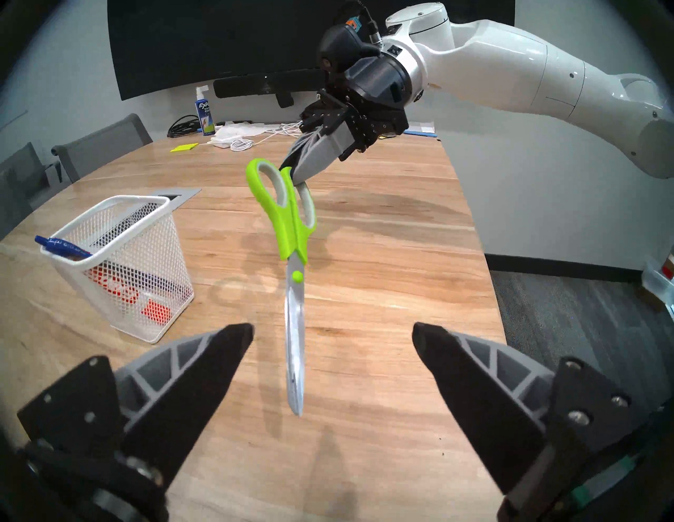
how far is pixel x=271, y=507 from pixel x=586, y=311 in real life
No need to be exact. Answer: about 168 centimeters
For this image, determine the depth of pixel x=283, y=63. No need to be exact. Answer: about 85 centimeters
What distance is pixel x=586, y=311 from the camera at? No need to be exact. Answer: about 112 centimeters
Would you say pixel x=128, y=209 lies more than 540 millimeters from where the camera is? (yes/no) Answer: no
